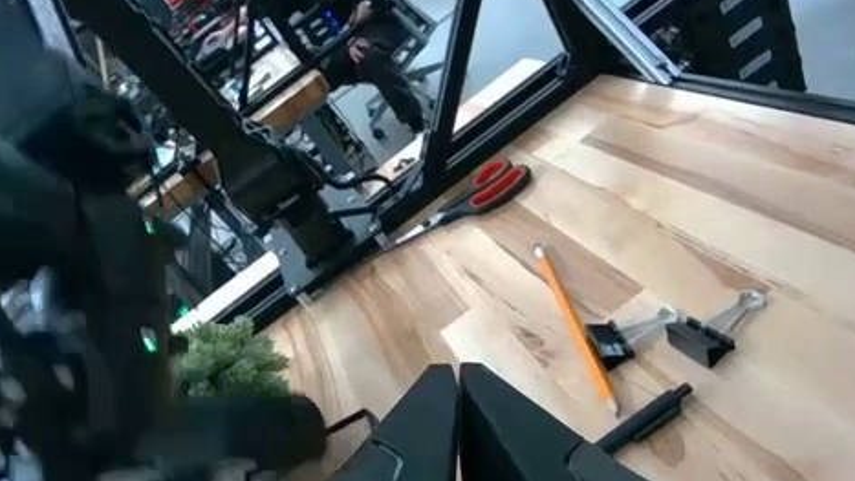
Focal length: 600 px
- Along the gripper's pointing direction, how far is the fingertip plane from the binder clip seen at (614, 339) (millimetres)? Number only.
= 252
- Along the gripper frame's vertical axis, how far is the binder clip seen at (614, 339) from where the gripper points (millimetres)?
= down 103
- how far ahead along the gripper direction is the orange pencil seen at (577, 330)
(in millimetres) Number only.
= 276
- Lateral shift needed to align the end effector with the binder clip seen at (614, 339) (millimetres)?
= right 119
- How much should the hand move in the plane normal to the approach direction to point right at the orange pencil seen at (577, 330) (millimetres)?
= right 102 / down 107
